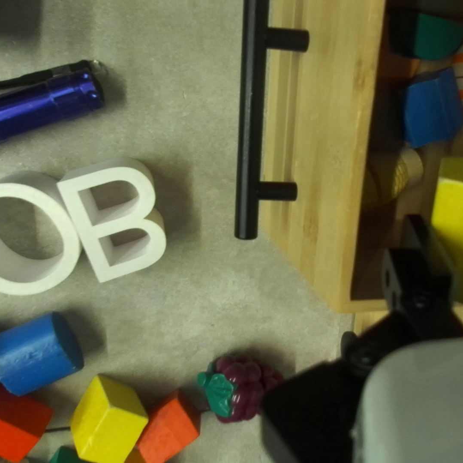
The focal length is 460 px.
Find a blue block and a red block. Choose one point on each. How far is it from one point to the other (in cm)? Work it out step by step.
Blue block: pixel (36, 356), depth ≈ 28.2 cm
Red block: pixel (2, 428), depth ≈ 28.5 cm
Offset across the image ≈ 5.1 cm
Depth offset = 28.5 − 28.2 = 0.3 cm
Total distance = √(offset across the image² + depth offset²) = √(5.1² + 0.3²) = 5.1 cm
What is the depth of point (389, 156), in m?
0.307
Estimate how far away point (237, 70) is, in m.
0.301
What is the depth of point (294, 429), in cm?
9.1
